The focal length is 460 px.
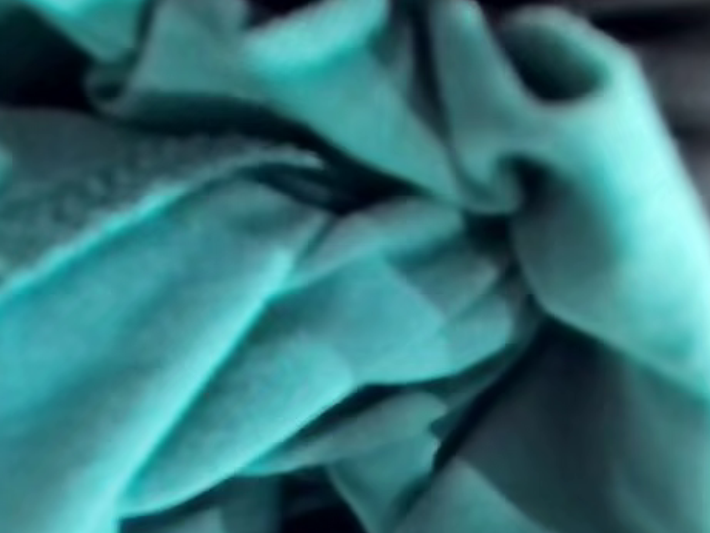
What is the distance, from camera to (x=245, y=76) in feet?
0.193

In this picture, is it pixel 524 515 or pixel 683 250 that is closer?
pixel 683 250

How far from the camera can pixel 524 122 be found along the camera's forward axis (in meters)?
0.050

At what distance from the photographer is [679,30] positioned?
59 mm

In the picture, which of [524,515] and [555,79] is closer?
[555,79]

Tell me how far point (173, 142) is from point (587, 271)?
0.056 m

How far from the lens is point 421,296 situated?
0.063 m

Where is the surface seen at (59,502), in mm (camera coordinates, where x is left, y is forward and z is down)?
(43, 74, 35)

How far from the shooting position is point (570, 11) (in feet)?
0.204

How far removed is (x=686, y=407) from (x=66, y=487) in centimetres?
8.9

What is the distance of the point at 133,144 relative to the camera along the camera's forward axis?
6.8 cm

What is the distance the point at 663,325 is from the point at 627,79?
0.030m

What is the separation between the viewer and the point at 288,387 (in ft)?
0.207

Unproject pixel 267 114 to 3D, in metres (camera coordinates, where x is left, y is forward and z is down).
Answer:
(0.011, 0.064, -0.020)

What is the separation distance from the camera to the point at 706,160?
0.065 m

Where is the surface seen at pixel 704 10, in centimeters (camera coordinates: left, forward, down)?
(-4.5, 5.6, -3.3)

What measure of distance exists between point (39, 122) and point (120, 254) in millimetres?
21

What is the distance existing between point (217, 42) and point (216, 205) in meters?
0.020

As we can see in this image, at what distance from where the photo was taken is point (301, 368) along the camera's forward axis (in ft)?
0.208
